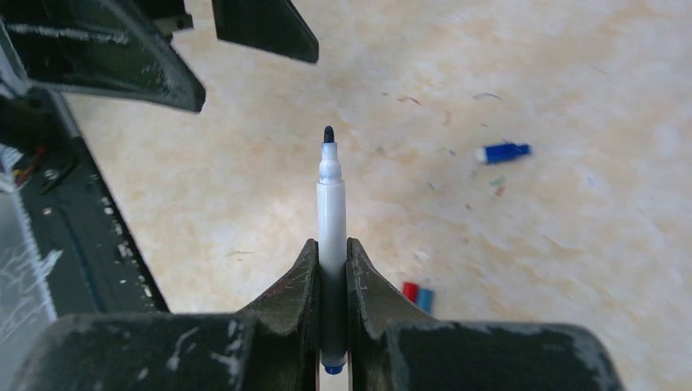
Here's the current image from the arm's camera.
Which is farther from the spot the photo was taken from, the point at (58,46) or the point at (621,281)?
the point at (621,281)
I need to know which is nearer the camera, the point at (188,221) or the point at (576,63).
the point at (576,63)
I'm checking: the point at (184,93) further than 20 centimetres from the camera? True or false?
false
